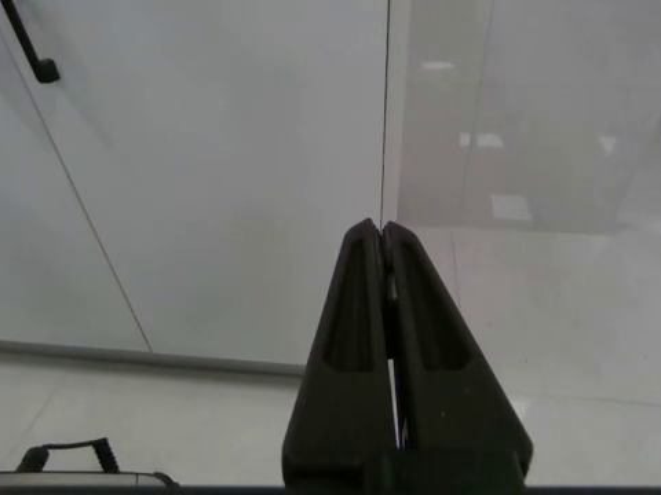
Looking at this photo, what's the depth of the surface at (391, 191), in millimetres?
509 mm
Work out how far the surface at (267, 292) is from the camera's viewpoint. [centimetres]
64.2 cm
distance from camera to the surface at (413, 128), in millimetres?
1078 mm
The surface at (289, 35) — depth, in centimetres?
41.9 cm
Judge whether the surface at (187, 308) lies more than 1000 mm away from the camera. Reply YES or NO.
NO
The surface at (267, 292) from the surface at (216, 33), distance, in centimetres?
34.2 cm
